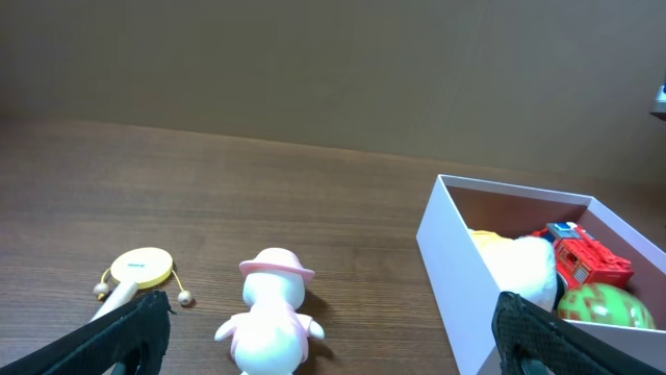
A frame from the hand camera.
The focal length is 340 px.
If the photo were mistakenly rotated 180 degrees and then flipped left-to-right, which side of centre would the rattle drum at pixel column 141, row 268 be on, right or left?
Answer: left
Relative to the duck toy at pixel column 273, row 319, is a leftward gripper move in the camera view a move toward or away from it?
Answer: toward
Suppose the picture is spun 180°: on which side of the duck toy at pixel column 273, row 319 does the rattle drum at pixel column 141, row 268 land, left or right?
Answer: right
